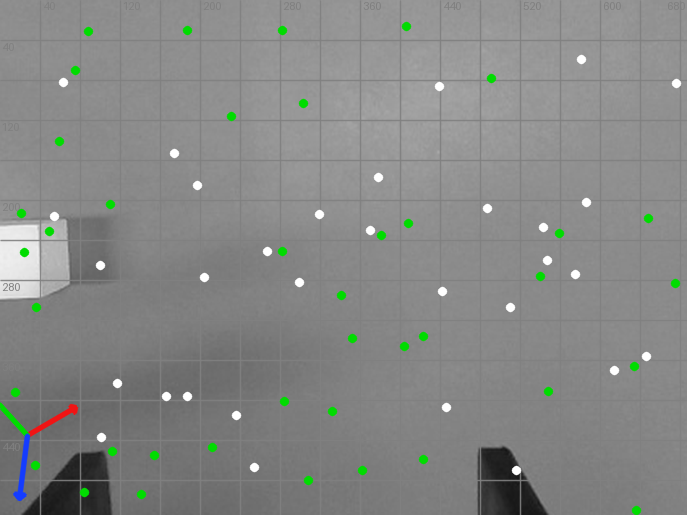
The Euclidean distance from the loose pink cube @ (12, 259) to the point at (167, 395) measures 0.179m.
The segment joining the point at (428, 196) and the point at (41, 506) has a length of 0.462m.
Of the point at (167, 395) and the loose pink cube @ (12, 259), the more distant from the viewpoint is the point at (167, 395).
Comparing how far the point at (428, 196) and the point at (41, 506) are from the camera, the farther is the point at (428, 196).
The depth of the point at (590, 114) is 0.549m.
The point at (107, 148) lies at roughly 0.540m from the camera.
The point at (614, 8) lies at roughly 0.538m from the camera.
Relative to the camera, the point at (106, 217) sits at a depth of 0.547m.
